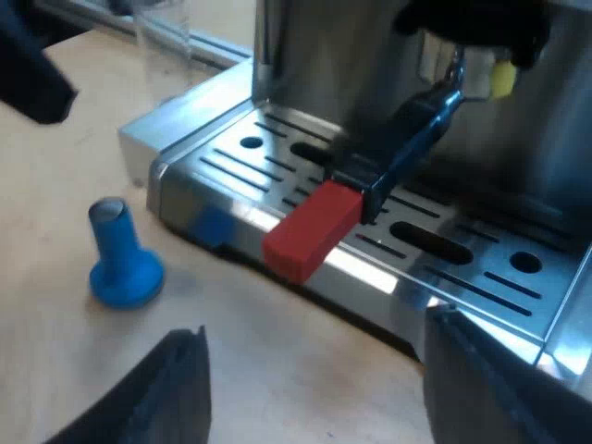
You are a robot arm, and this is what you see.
Question: am i right that the slotted drip tray @ <230, 153> is further from camera than the point at <506, 316>
Write 1 for yes and 0 for no.
Answer: 1

Question: What's the range from the camera to the blue tamper @ <122, 266>? In cm, please. Roughly is fine. Tell me briefly.
Answer: That's 38 centimetres.

Question: how far away is the point at <404, 291> from the camera in this shot
In cm, please. Roughly is fine. Tell me briefly.
Answer: 33 centimetres from the camera.

Question: How far does the point at <154, 70> lie from the point of view of this shot? In cm, please. Roughly is fine. Tell me briefly.
Answer: About 54 centimetres from the camera.

Question: the point at <22, 223> further than 26 centimetres from cam
Write 1 for yes and 0 for no.
Answer: 1

Question: Find the depth of the point at <567, 24>. In cm, please. Roughly is fine. Tell me briefly.
Answer: 32 centimetres from the camera.

Question: What depth would a depth sensor at the camera report for the point at <537, 385>? In cm, please. Roughly is fine. Tell me briefly.
Answer: Depth: 8 centimetres.

